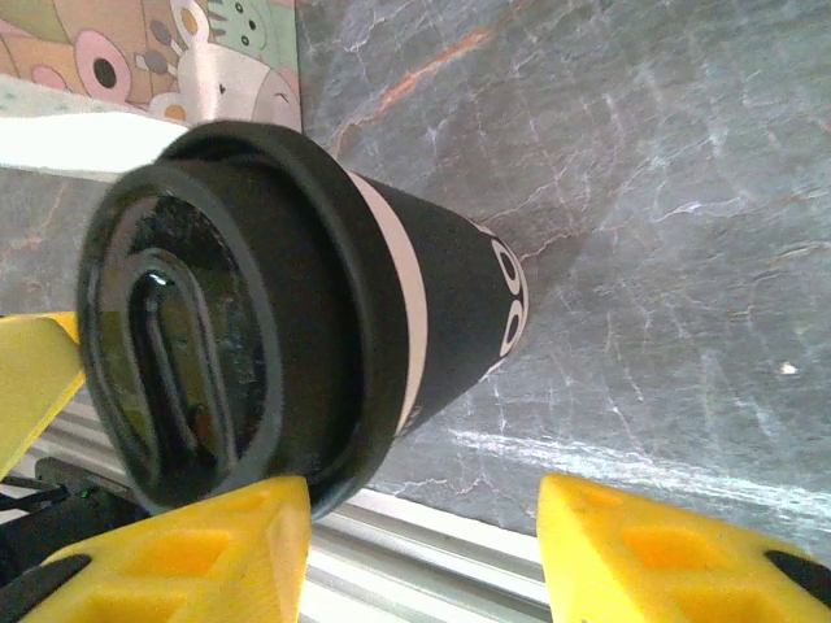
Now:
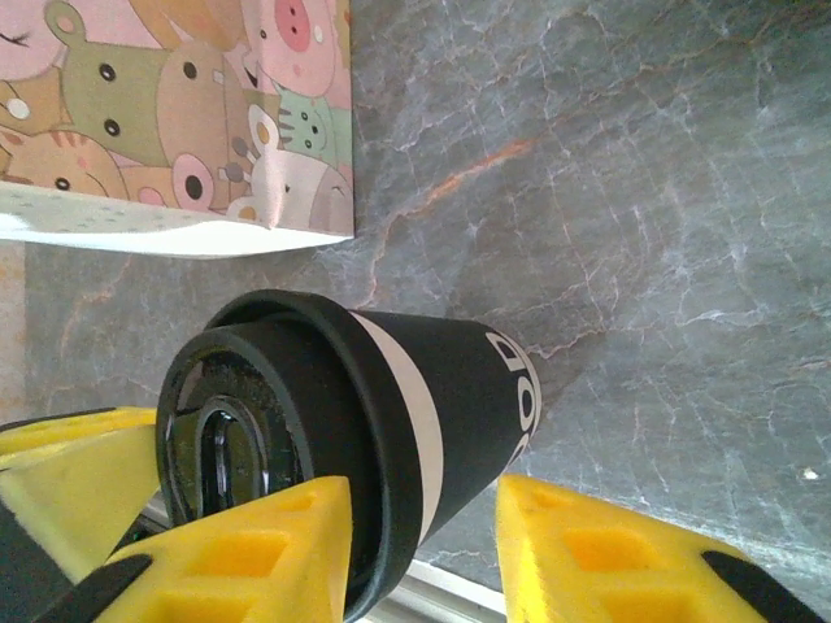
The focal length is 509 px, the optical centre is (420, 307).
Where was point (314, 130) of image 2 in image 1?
[252, 25]
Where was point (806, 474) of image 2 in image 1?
[785, 368]
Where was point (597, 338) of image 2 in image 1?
[568, 242]
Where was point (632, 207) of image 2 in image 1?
[605, 94]
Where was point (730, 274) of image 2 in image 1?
[709, 161]
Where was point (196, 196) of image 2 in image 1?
[109, 84]
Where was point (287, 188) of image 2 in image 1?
[222, 89]
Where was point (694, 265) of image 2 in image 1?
[670, 154]
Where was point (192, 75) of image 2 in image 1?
out of view
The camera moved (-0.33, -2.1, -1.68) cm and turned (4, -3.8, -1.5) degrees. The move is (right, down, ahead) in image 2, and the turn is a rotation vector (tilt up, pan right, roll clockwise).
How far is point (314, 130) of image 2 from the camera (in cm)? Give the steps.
Match in image 1: (252, 25)
Lens distortion: small
Without the rotation = (252, 25) rotated by (-4, 3.8, 1.5) degrees = (300, 71)
Parallax in y = 71 - 130 = -59 px
Pixels from centre = 71 - 307 = -236 px
Depth = (focal length * move down - pixels from centre * move ahead) / parallax = (509 * (-2.1) - (-236) * (-1.68)) / (-59) = (-1068.9 - 396.48) / (-59) = -1465.38 / (-59) = 24.8 cm
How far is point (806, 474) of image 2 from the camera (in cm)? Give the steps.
Match in image 1: (785, 368)
Lens distortion: small
Without the rotation = (785, 368) rotated by (-4, 3.8, 1.5) degrees = (841, 419)
Parallax in y = 419 - 474 = -55 px
Pixels from centre = 419 - 307 = 112 px
Depth = (focal length * move down - pixels from centre * move ahead) / parallax = (509 * (-2.1) - 112 * (-1.68)) / (-55) = (-1068.9 - (-188.16)) / (-55) = -880.74 / (-55) = 16.0 cm
